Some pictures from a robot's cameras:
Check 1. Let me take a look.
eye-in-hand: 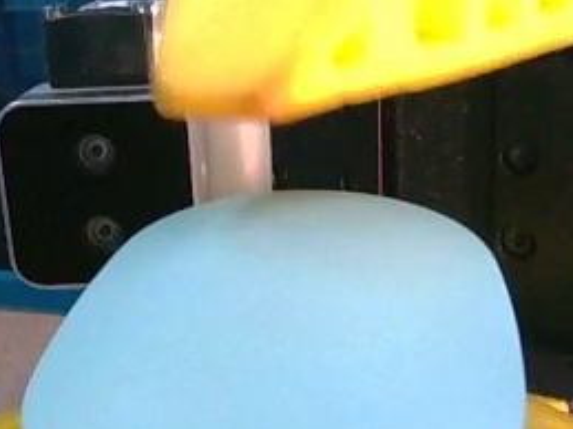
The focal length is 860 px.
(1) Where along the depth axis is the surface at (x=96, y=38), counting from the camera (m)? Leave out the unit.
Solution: 0.177
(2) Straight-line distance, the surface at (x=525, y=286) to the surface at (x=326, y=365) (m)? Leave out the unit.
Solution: 0.094
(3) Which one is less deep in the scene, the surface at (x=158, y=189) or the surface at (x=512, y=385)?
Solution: surface at (x=512, y=385)
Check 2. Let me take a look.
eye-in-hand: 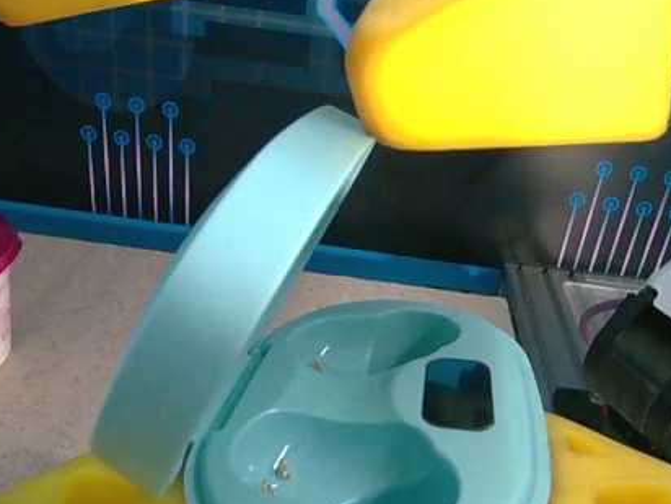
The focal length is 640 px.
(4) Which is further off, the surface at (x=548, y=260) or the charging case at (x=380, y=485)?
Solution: surface at (x=548, y=260)
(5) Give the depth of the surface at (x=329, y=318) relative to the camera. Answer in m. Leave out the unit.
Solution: 0.096
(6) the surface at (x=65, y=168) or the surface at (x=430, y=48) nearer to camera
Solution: surface at (x=430, y=48)
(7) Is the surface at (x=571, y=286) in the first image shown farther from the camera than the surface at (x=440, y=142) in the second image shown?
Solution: yes
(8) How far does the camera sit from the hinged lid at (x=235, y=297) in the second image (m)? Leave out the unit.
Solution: 0.064
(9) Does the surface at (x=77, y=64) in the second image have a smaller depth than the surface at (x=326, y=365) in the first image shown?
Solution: no
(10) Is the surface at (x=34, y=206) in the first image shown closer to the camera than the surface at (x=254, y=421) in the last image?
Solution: no
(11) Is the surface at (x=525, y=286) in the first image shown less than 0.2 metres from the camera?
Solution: yes
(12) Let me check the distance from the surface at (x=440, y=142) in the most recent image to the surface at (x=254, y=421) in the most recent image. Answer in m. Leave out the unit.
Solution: 0.039
